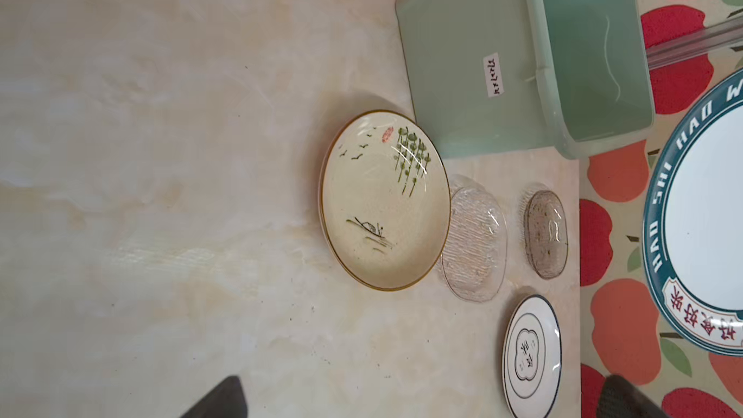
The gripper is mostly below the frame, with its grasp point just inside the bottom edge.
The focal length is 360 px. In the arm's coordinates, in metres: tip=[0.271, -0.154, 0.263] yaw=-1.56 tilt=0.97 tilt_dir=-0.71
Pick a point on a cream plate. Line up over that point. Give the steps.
Cream plate: at (383, 178)
Where the gripper would land: (183, 309)
Offset right in the image ≈ 0.180 m
Offset up in the image ≈ 0.119 m
Image right, in the arm's axes = (cos(yaw), sin(yaw)) = (cos(-1.56), sin(-1.56)) = (0.011, -1.000)
Image up, in the arm's axes = (-sin(yaw), cos(yaw)) = (1.000, 0.011)
Move = offset right × image right + offset up × image up = 0.180 × (0.011, -1.000) + 0.119 × (1.000, 0.011) = (0.121, -0.179) m
New position = tip + move = (0.271, -0.154) + (0.121, -0.179) = (0.392, -0.333) m
Length of the move = √(0.121² + (-0.179)²) = 0.216 m
Already lined up (within 0.02 m)? 0.216 ≥ 0.02, so no
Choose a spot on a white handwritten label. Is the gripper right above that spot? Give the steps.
White handwritten label: at (491, 63)
Where the gripper would land: (183, 309)
Offset right in the image ≈ 0.214 m
Offset up in the image ≈ 0.216 m
Image right, in the arm's axes = (cos(yaw), sin(yaw)) = (cos(-1.56), sin(-1.56)) = (0.011, -1.000)
Image up, in the arm's axes = (-sin(yaw), cos(yaw)) = (1.000, 0.011)
Move = offset right × image right + offset up × image up = 0.214 × (0.011, -1.000) + 0.216 × (1.000, 0.011) = (0.218, -0.212) m
New position = tip + move = (0.271, -0.154) + (0.218, -0.212) = (0.489, -0.366) m
Length of the move = √(0.218² + (-0.212)²) = 0.304 m
Lined up (within 0.02 m)? 0.304 ≥ 0.02, so no
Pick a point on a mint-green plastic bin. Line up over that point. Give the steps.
Mint-green plastic bin: at (520, 26)
Where the gripper would land: (183, 309)
Offset right in the image ≈ 0.202 m
Offset up in the image ≈ 0.229 m
Image right, in the arm's axes = (cos(yaw), sin(yaw)) = (cos(-1.56), sin(-1.56)) = (0.011, -1.000)
Image up, in the arm's axes = (-sin(yaw), cos(yaw)) = (1.000, 0.011)
Move = offset right × image right + offset up × image up = 0.202 × (0.011, -1.000) + 0.229 × (1.000, 0.011) = (0.231, -0.199) m
New position = tip + move = (0.271, -0.154) + (0.231, -0.199) = (0.502, -0.353) m
Length of the move = √(0.231² + (-0.199)²) = 0.305 m
Already lined up (within 0.02 m)? 0.305 ≥ 0.02, so no
